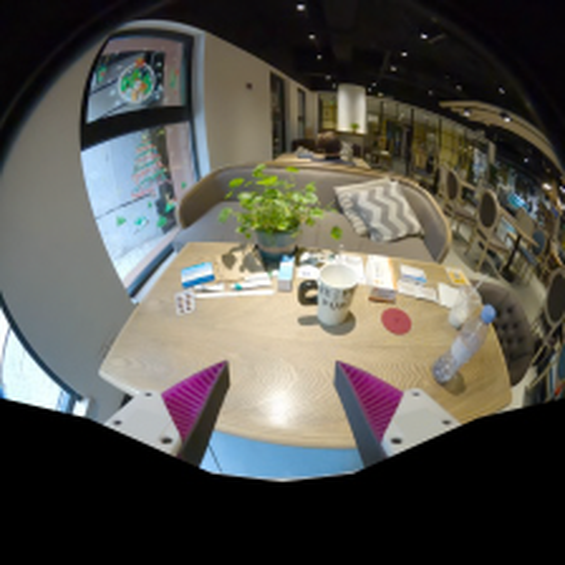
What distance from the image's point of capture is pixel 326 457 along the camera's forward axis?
787 millimetres

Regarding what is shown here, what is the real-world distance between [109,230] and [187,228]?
53.3 cm

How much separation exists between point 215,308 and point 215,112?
6.245 ft

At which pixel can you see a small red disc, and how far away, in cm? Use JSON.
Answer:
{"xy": [397, 321], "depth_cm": 52.5}

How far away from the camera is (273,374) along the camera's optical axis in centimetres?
42.8

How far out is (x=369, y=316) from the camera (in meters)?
0.544

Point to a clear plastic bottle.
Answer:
(462,336)

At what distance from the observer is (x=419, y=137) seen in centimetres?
401.7

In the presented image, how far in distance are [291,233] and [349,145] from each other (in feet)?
11.827

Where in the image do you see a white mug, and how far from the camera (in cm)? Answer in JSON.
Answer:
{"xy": [334, 296], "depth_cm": 45.2}

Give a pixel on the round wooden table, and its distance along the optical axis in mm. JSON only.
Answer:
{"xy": [266, 354], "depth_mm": 466}

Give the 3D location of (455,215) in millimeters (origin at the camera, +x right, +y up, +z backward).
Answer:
(2376, 910, -2240)

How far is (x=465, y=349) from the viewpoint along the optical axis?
0.305 m

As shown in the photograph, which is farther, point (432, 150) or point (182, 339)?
point (432, 150)

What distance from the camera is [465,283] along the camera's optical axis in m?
0.637

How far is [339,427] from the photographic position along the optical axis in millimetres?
333

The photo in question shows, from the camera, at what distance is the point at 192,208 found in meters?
1.366

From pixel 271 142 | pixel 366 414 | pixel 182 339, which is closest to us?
pixel 366 414

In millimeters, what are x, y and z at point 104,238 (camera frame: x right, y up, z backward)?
(-1010, 242, -908)

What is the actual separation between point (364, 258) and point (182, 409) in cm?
75.1

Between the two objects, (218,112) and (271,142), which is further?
(271,142)

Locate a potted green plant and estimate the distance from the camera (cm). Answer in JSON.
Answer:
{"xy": [273, 213], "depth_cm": 59.9}
